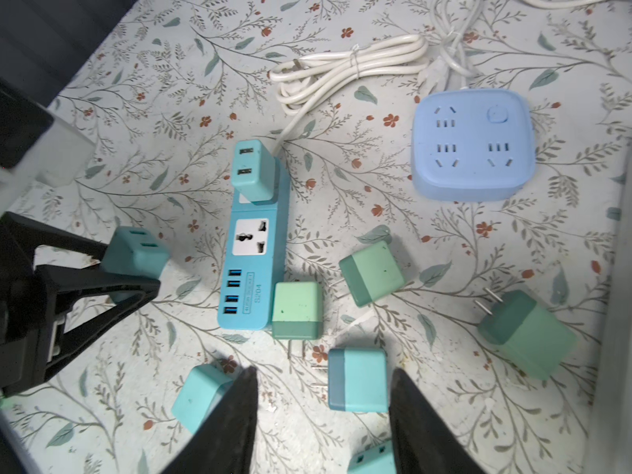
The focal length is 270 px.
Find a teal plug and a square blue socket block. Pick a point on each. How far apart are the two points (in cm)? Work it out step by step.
Teal plug: pixel (520, 328), depth ≈ 19.1 cm
Square blue socket block: pixel (356, 389), depth ≈ 20.1 cm
Gap across the image ≈ 12.6 cm
Depth gap = 20.1 - 19.1 = 1.0 cm
Distance = sqrt(gap across the image^2 + depth gap^2) = sqrt(12.6^2 + 1.0^2) = 12.6 cm
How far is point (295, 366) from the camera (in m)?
0.241
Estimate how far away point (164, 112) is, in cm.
36.9
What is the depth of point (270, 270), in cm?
24.0
